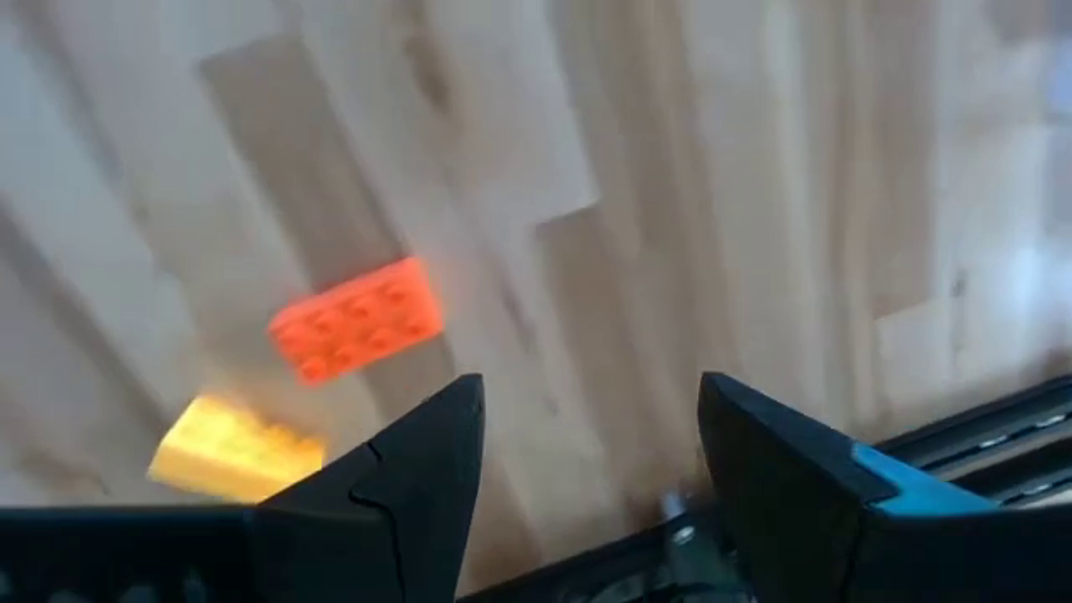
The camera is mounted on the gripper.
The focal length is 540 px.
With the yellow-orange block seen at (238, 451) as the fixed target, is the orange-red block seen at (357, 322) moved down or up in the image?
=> down
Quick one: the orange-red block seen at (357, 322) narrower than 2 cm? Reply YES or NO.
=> NO
